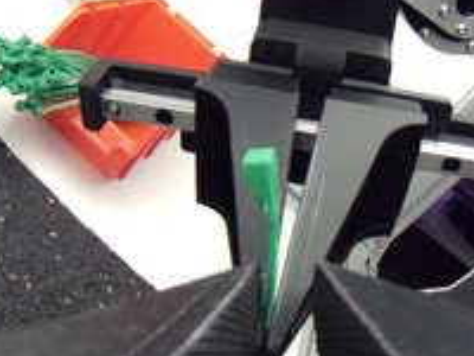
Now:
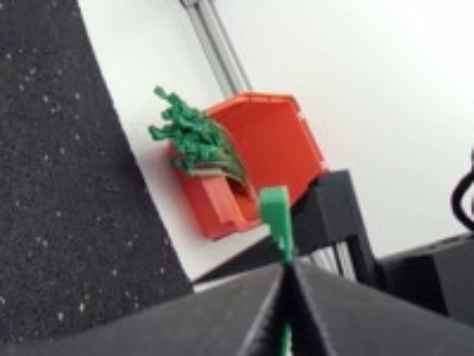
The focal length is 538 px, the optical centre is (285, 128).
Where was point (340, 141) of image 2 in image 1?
[232, 23]
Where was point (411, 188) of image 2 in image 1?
hidden
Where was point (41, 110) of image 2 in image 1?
out of view
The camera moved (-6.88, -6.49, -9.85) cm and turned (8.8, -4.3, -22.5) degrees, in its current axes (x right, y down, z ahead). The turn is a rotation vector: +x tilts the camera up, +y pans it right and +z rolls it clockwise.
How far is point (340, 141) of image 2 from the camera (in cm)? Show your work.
Same point in image 1: (232, 23)
Lens distortion: small
With the camera's turn undone = (232, 23) rotated by (-8.8, 4.3, 22.5) degrees = (300, 101)
Disparity in x = 300 - 340 = -40 px
Pixels from centre = 300 - 285 = 15 px
Depth = (focal length * move right - pixels from centre * move ahead) / disparity = (538 * (-6.88) - 15 * (-9.85)) / (-40) = (-3701.44 - (-147.75)) / (-40) = -3553.69 / (-40) = 88.8 cm
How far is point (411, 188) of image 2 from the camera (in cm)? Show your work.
Same point in image 1: hidden, so can't triangulate
Depth: about 85.9 cm
